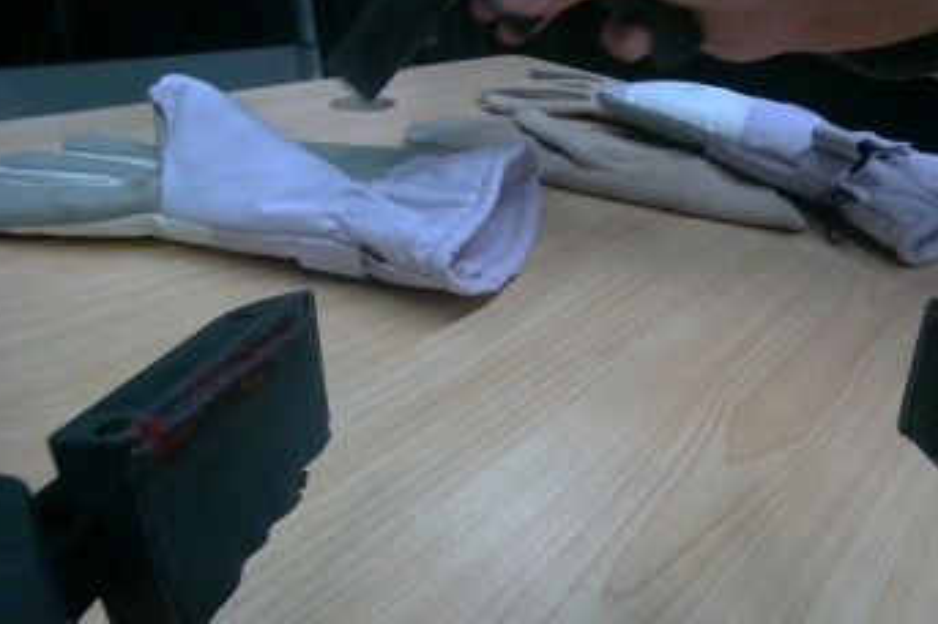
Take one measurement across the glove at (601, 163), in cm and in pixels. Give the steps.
Actual size ~ 22.9 cm
Edge pixels: (441, 118), (801, 220)
Size in the image = sqrt((801 - 441)**2 + (220 - 118)**2) = 374 px
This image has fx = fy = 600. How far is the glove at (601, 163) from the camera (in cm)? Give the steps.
Depth = focal length * actual size / size in the image = 600 * 22.9 / 374 = 36.7 cm
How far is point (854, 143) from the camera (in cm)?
30.0
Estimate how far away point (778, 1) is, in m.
0.222
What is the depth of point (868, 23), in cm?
22.1
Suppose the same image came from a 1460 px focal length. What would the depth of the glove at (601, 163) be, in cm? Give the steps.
Depth = focal length * actual size / size in the image = 1460 * 22.9 / 374 = 89.4 cm
